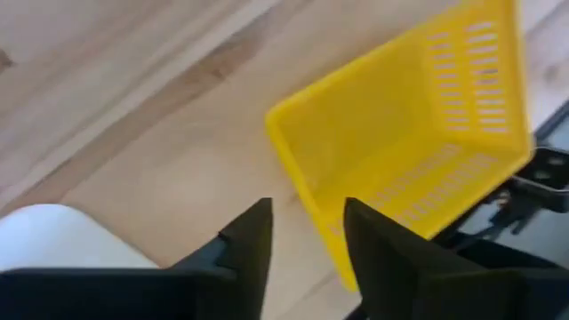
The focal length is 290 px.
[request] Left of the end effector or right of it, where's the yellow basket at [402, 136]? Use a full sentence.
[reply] From the hand's current position, the yellow basket is to the right.
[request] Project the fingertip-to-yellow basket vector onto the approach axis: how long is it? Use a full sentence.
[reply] To be level with the yellow basket, the gripper must still advance 12.2 cm.
